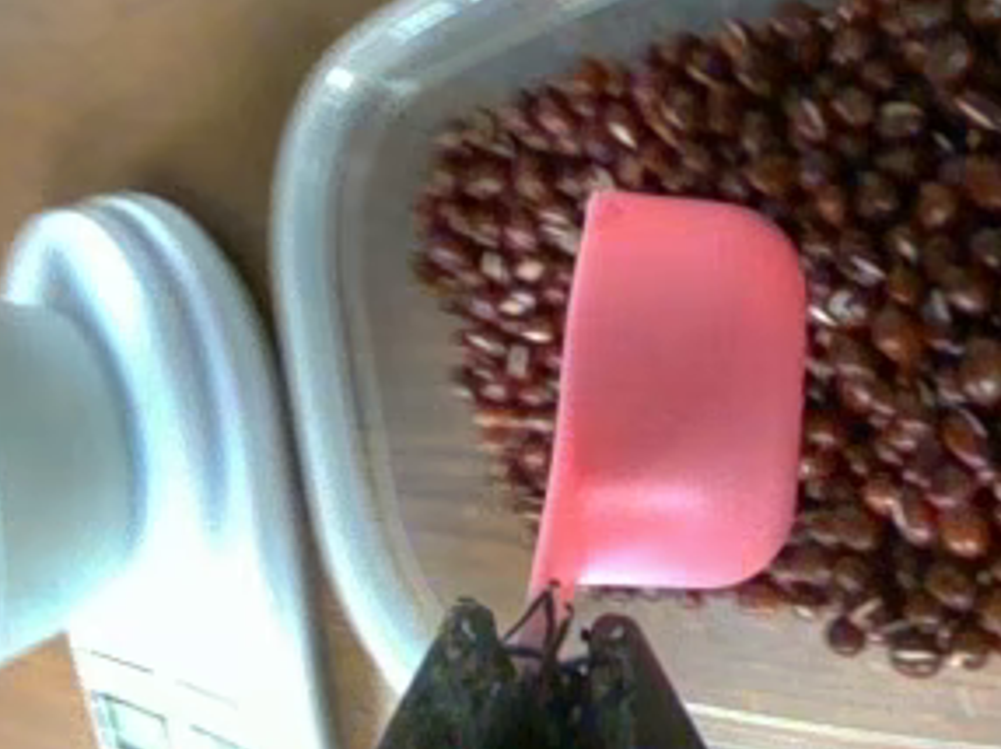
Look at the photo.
The width of the pink scoop is 2.3cm.
The physical length of the pink scoop comes to roughly 3.6cm.
